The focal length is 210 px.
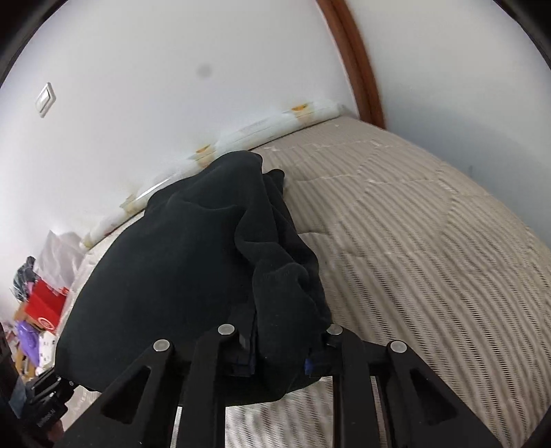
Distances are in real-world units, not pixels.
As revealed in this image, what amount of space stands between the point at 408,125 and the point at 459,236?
0.365 metres

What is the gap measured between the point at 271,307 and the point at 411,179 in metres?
0.215

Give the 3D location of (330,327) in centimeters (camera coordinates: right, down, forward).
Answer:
(2.3, 4.0, 8.4)

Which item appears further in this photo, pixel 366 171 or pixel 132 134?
pixel 132 134

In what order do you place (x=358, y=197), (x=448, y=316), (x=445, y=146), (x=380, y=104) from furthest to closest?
(x=380, y=104) → (x=445, y=146) → (x=358, y=197) → (x=448, y=316)

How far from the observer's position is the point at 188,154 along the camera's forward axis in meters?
0.492

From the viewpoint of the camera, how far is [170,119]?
42.4cm

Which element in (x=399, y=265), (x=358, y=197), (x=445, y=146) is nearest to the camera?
(x=399, y=265)

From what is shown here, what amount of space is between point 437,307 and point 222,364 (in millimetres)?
134

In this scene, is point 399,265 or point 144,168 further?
point 144,168

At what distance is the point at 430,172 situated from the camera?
199 millimetres

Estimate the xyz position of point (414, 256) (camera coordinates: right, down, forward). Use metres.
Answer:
(0.107, 0.017, 0.141)

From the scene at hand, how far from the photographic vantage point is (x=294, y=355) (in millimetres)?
74

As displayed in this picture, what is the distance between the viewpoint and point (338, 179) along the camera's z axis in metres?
0.253

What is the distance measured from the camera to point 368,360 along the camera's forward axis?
0.209 feet

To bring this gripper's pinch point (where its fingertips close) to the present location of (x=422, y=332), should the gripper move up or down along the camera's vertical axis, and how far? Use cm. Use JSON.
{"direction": "down", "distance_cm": 2.5}

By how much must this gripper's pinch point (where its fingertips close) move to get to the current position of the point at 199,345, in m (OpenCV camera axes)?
(-0.030, 0.005, -0.063)

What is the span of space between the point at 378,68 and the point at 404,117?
133mm

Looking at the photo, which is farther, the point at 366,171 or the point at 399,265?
the point at 366,171

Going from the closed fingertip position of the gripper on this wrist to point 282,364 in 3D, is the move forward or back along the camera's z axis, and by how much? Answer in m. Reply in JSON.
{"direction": "back", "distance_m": 0.056}

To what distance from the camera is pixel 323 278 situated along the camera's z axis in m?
0.162

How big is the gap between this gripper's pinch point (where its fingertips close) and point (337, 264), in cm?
6.2

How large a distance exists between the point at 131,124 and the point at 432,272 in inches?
25.95

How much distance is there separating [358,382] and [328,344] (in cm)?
2.6

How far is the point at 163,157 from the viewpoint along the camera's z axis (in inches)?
18.82

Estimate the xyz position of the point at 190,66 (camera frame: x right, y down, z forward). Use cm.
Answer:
(-21.1, -40.5, 35.3)

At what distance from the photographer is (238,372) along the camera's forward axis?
0.212 feet
